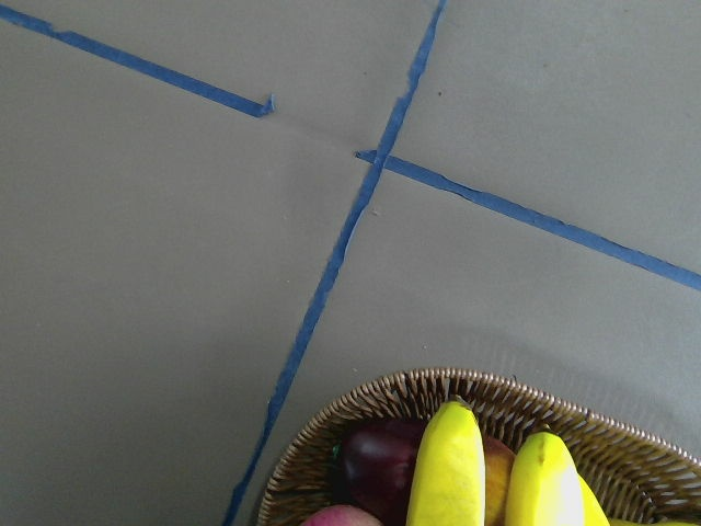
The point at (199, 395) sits 36.5 centimeters from the camera.
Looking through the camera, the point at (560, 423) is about 30.7 centimeters away.
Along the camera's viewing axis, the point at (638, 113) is 34.2 centimeters out.
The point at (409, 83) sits 35.6 centimeters from the camera.
